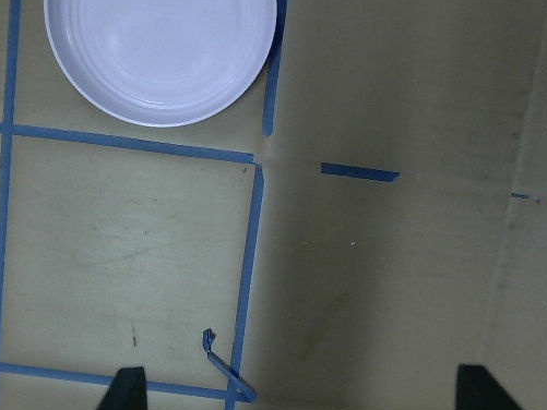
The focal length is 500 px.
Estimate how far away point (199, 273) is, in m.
0.490
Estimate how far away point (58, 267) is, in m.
0.490
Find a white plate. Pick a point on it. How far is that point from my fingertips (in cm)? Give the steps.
Where the fingertips would meet: at (303, 370), depth: about 16.0 cm
White plate: at (161, 22), depth: about 45.3 cm
Ahead = object depth - fingertip depth = 45.3 - 16.0 = 29.3 cm
Right of the fingertips: about -10.7 cm
Down from the fingertips: about -20.6 cm
Total distance = sqrt(ahead^2 + right^2 + down^2) = sqrt(29.3^2 + (-10.7)^2 + (-20.6)^2) = 37.4 cm
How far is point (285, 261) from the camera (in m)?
0.488
